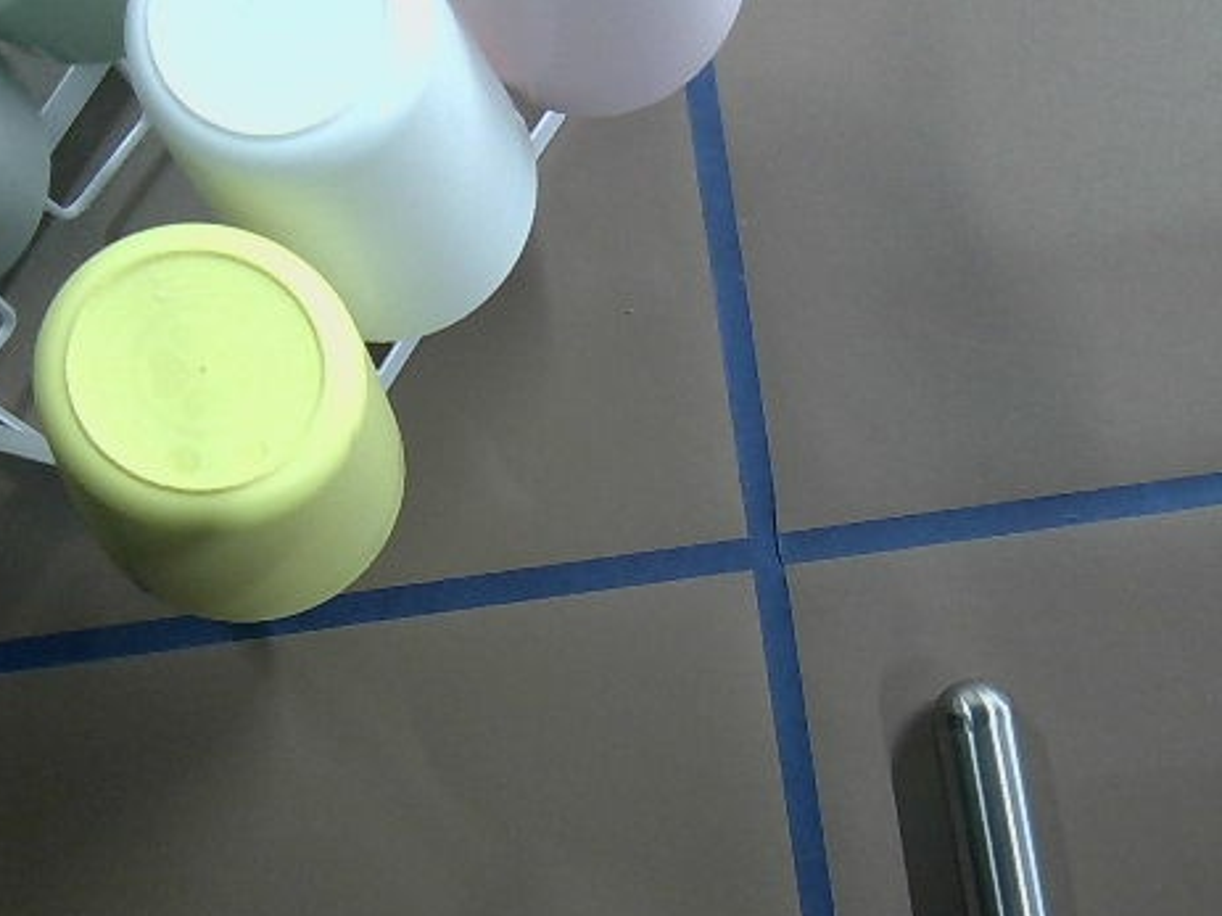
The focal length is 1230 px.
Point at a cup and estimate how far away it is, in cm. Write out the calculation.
Pixel: (220, 428)
Edges: (66, 487), (367, 358)
Size in the image = sqrt((367 - 66)^2 + (487 - 358)^2) = 327 px
Physical size: about 5.7 cm
Distance from the camera = focal length * physical size / size in the image = 1230 * 5.7 / 327 = 21.4 cm
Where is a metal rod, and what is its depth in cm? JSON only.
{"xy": [977, 719], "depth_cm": 35.2}
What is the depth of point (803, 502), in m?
0.371
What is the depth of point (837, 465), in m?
0.372
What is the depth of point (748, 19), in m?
0.376
